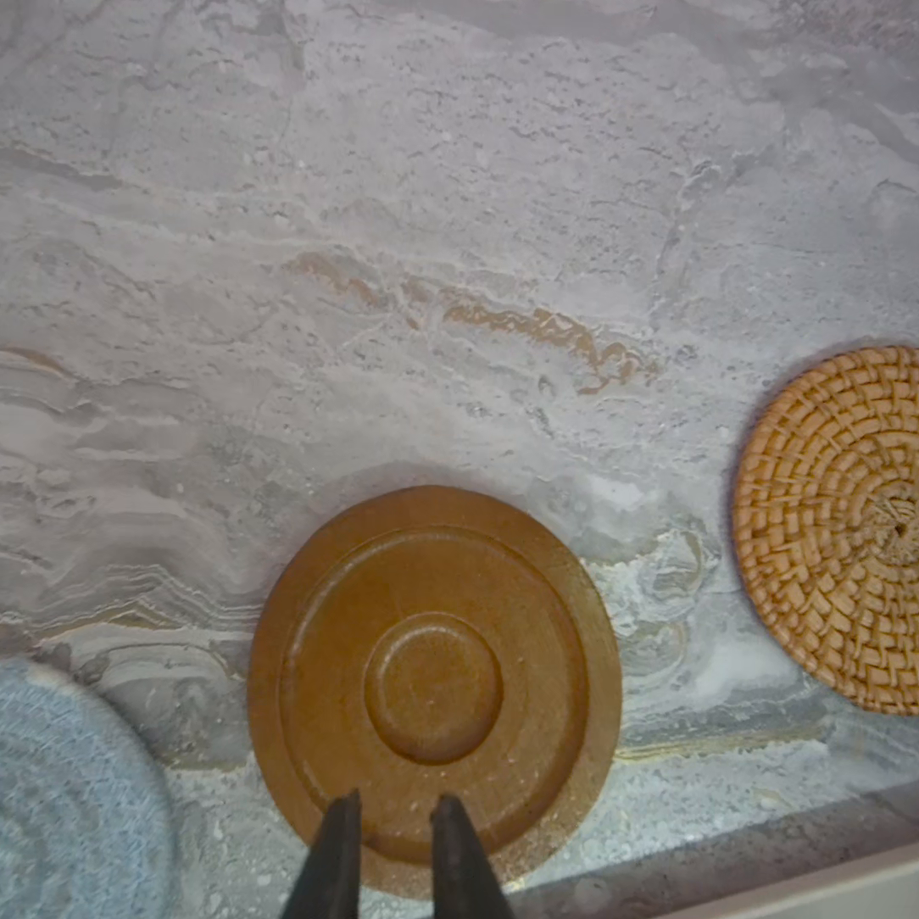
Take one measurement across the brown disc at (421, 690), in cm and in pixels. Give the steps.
Actual span: about 10.8 cm
Edge pixels: (251, 726), (616, 651)
Span in the image = sqrt((616 - 251)^2 + (726 - 651)^2) = 373 px
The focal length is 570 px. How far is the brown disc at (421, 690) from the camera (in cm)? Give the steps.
Depth = focal length * actual span / span in the image = 570 * 10.8 / 373 = 16.5 cm
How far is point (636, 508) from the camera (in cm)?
18.1
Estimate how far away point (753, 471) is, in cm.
17.9
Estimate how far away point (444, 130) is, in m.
0.187
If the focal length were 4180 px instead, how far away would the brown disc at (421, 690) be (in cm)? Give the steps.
Depth = focal length * actual span / span in the image = 4180 * 10.8 / 373 = 121.0 cm
